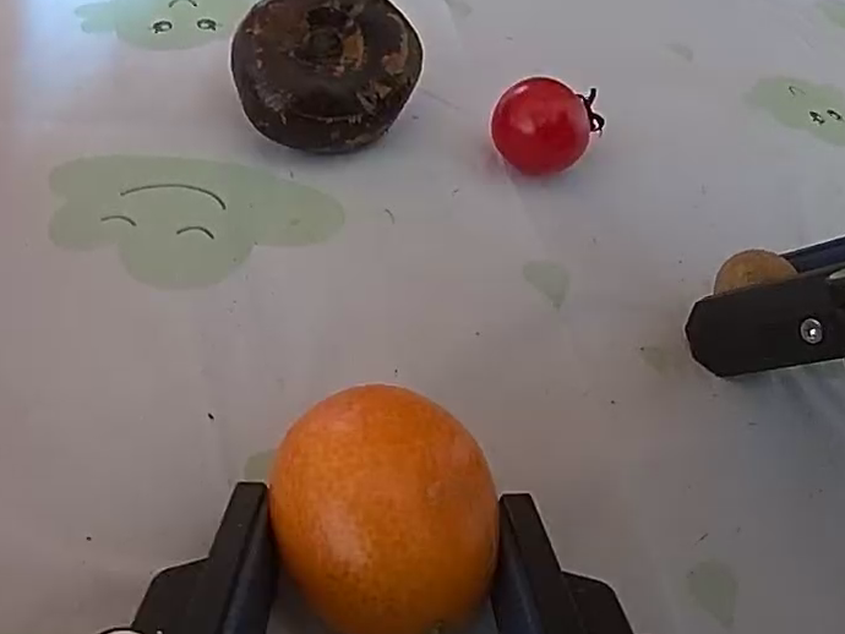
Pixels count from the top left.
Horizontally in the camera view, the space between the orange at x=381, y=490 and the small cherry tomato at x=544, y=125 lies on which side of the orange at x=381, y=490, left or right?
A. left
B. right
B.
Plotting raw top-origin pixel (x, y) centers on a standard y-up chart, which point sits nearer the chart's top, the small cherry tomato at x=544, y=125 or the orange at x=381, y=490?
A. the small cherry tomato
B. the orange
B.
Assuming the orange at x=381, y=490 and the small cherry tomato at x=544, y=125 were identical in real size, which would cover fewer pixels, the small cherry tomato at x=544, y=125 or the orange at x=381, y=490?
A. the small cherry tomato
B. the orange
A.
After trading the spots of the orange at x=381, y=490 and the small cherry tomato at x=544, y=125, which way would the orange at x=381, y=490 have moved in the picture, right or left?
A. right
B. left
A.
